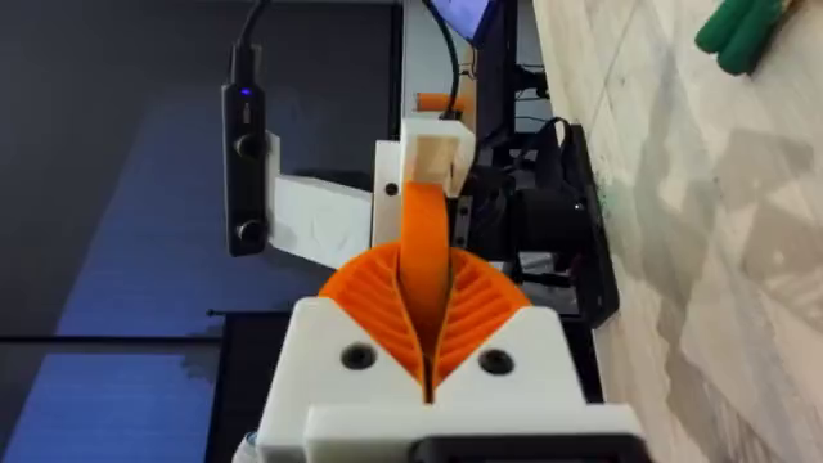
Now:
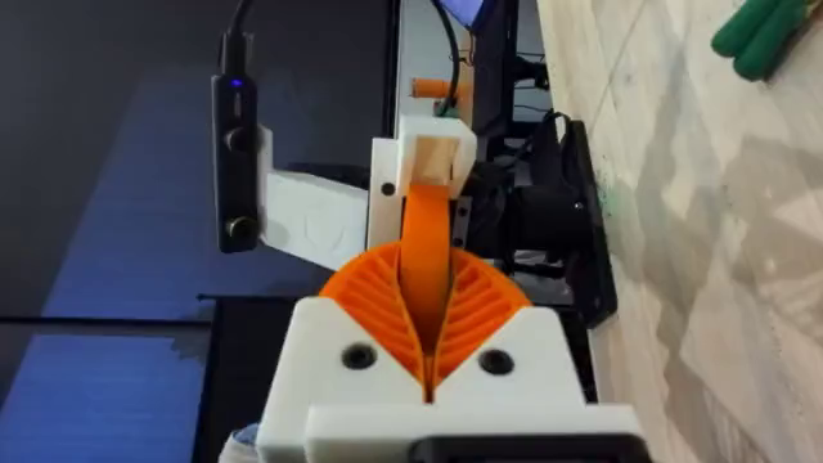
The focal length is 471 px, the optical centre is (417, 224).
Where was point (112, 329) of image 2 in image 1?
[123, 347]
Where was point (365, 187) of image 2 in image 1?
[370, 188]
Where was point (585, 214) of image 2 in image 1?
[586, 214]
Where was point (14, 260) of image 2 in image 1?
[28, 280]
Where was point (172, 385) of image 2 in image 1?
[183, 402]
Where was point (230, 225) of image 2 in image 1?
[240, 228]
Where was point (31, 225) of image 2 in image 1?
[44, 245]
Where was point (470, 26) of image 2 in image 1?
[471, 39]
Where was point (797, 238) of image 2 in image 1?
[785, 223]
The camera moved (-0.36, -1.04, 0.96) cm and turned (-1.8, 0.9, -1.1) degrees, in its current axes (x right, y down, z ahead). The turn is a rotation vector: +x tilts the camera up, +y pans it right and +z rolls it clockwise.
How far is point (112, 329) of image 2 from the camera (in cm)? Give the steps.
Same point in image 1: (123, 347)
Lens distortion: small
Without the rotation = (123, 347) rotated by (1.8, -0.9, 1.1) degrees = (113, 327)
Parallax in y = 327 - 329 = -2 px, too small to triangulate
Estimated depth ≈ 214.9 cm
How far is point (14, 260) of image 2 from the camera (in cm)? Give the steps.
Same point in image 1: (28, 280)
Lens distortion: small
Without the rotation = (28, 280) rotated by (1.8, -0.9, 1.1) degrees = (16, 258)
Parallax in x = 16 - 14 = 2 px, too small to triangulate
Estimated depth ≈ 219.1 cm
